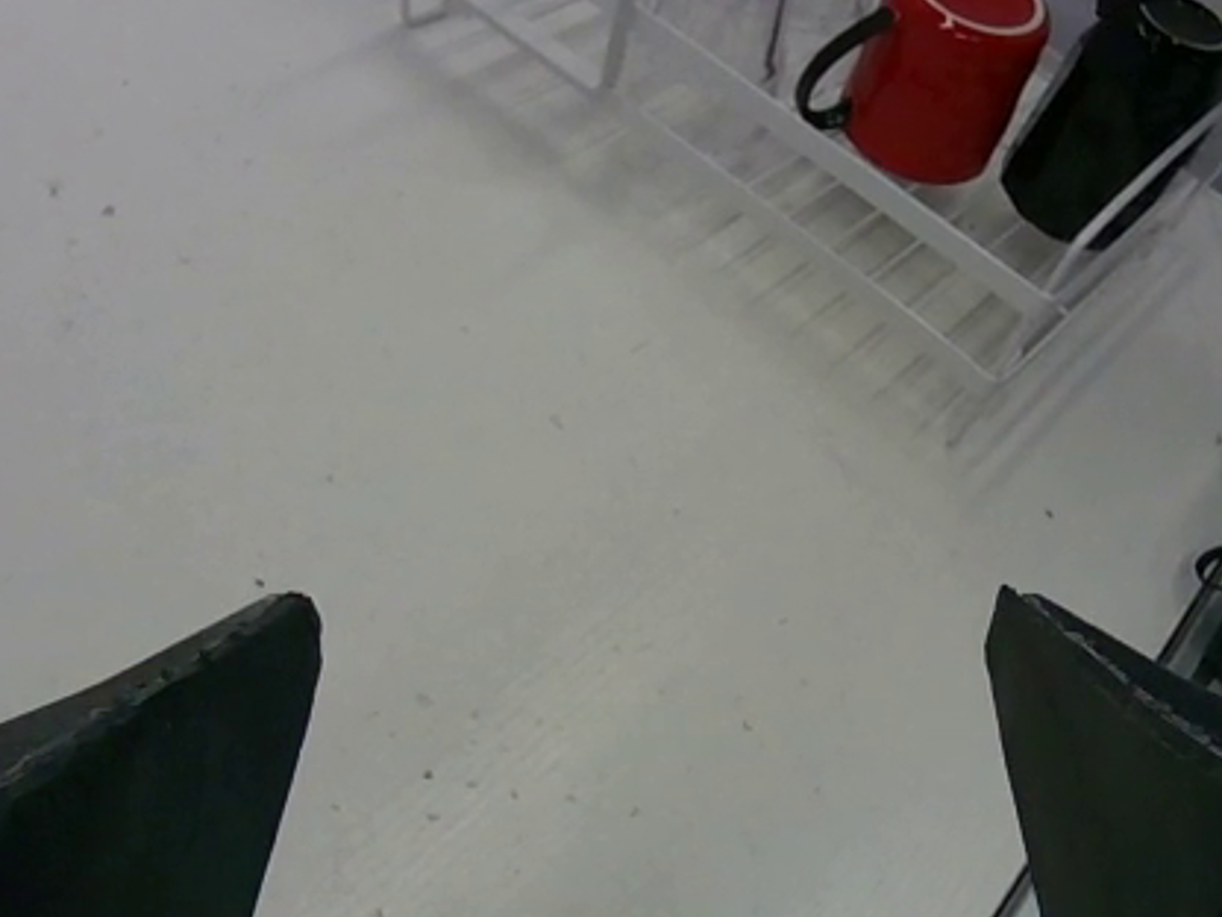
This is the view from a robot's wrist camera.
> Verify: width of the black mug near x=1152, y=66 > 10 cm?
no
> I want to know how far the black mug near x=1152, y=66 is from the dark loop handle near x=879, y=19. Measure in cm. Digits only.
12.9
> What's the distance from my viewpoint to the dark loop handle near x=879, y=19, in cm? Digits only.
55.3
